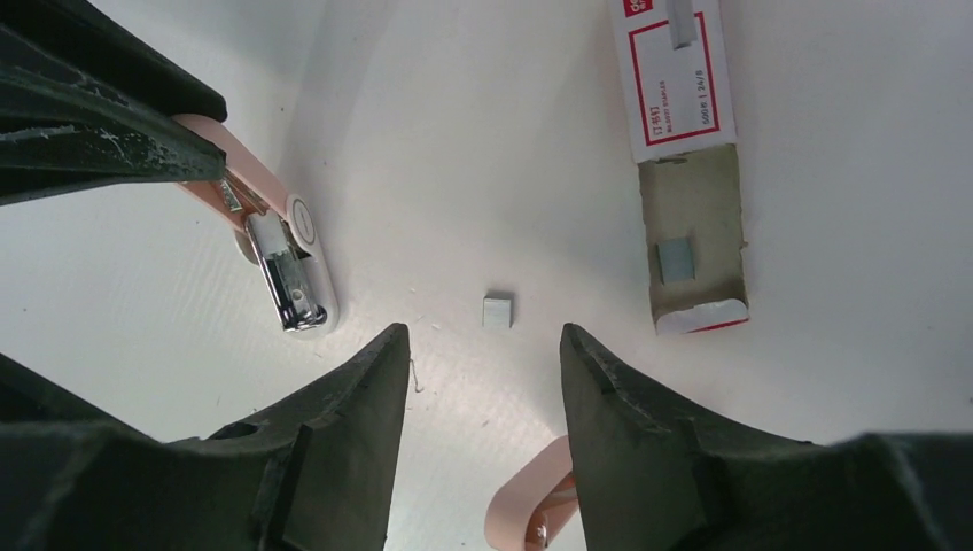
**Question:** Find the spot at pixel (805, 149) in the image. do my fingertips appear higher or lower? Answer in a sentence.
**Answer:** The fingertips are lower in the image.

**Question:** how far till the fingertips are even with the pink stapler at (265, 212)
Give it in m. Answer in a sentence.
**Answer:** The fingertips would come level with the pink stapler at (265, 212) after a forward move of 0.068 m.

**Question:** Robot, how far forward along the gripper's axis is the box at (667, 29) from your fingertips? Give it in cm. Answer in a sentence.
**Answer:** The forward offset of the box at (667, 29) from the gripper's fingertips along the gripper's pointing direction is 10.0 cm.

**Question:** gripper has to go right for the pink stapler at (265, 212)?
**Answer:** No.

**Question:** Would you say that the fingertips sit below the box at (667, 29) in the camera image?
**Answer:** Yes.

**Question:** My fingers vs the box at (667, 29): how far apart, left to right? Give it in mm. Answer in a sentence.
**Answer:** To line the gripper up with the box at (667, 29), it needs to move 66 mm to the right.

